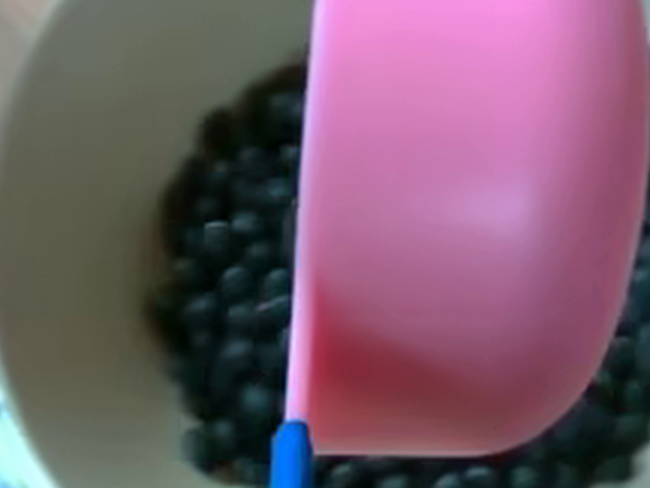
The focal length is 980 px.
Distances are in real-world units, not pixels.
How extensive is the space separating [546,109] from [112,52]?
136 mm

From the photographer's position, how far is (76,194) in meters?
0.216

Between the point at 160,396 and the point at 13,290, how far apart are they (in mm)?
43

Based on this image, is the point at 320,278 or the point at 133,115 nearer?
the point at 320,278

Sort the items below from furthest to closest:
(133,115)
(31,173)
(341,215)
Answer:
(133,115) > (31,173) > (341,215)

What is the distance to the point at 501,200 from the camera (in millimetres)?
104

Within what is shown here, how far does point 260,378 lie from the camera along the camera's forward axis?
21.5cm

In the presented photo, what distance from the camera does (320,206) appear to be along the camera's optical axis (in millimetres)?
104

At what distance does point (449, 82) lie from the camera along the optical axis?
10.4 cm

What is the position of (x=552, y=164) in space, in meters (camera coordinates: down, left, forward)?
(-0.008, -0.024, 0.105)

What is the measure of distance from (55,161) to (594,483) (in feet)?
0.435

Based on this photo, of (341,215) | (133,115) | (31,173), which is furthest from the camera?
(133,115)

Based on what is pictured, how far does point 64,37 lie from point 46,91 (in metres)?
0.012

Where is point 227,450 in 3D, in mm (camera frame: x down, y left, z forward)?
(46, 22, 214)

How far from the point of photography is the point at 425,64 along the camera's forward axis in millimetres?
105

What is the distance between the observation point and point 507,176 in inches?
4.10

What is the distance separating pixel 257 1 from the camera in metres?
0.233

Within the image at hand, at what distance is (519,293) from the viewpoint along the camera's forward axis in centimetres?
10.7

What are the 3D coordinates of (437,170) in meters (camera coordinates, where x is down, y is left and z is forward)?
(-0.008, -0.012, 0.104)

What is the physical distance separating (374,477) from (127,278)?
0.073 metres

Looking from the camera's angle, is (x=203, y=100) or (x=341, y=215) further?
(x=203, y=100)

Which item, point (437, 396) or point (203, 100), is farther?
point (203, 100)
